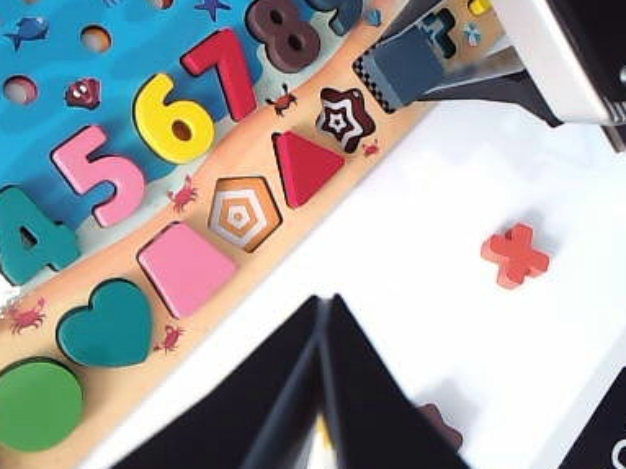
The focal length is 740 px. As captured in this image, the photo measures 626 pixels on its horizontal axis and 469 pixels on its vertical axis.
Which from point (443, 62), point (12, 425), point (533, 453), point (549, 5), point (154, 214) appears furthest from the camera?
point (443, 62)

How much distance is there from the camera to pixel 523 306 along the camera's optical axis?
14.90 inches

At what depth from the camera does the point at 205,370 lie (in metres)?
0.328

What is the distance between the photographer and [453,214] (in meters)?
0.385

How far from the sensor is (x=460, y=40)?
1.366 feet

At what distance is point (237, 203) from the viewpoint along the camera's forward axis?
1.130ft

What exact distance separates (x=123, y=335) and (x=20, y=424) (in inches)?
1.90

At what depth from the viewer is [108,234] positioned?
1.037 ft

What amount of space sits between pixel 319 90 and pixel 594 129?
17.4 centimetres

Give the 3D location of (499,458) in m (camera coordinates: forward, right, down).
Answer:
(0.349, 0.088, 0.105)

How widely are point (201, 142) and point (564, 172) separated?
0.209 metres

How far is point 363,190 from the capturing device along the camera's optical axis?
0.375m

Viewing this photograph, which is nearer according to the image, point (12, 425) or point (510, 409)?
point (12, 425)

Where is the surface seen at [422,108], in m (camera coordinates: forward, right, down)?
(0.394, 0.059, -0.068)

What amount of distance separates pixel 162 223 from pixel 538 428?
8.03 inches

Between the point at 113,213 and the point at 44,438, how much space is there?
9.0 cm

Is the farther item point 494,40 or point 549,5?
point 494,40

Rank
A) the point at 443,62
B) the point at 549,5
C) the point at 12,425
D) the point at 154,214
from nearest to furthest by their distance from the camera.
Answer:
the point at 549,5, the point at 12,425, the point at 154,214, the point at 443,62

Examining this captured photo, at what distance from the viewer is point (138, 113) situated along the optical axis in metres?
0.322

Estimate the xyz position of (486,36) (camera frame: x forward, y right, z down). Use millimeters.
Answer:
(425, 101, -116)

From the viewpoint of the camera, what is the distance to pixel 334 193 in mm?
364

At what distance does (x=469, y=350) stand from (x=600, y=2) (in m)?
0.189

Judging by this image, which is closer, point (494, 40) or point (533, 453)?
point (533, 453)
